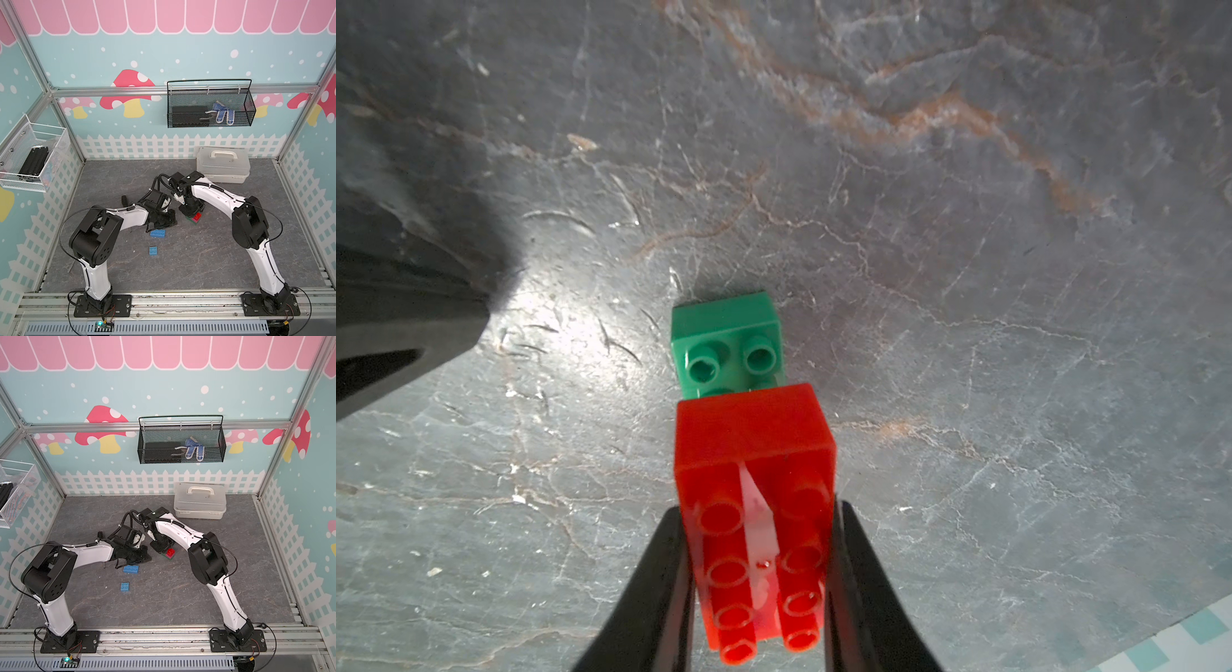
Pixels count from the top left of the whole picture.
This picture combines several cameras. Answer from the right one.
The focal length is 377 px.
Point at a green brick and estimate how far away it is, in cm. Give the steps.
Position in the image: (723, 326)
Edges: (672, 354), (782, 336)
Apparent size = sqrt((782 - 672)^2 + (354 - 336)^2) = 111 px
Actual size ≈ 3.2 cm
Distance from the camera = focal length * actual size / apparent size = 377 * 3.2 / 111 = 10.9 cm
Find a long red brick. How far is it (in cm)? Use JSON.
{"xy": [752, 442], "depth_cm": 7.5}
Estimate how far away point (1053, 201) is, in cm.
12.5
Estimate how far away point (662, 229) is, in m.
0.108
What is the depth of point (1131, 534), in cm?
24.5
